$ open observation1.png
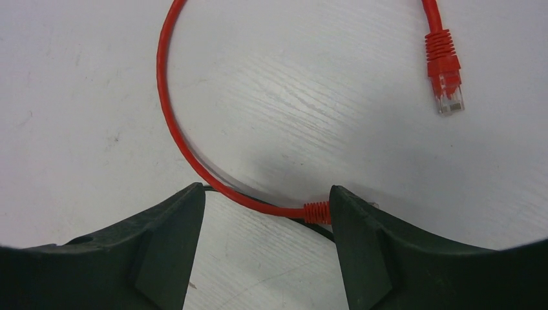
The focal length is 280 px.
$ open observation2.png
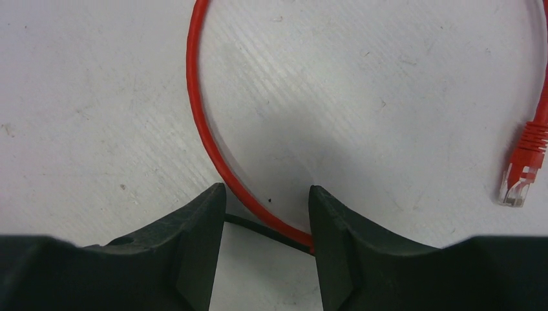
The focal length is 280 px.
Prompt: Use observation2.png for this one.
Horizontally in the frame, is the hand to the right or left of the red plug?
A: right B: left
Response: B

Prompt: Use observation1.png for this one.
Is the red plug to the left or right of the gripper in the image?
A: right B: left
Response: A

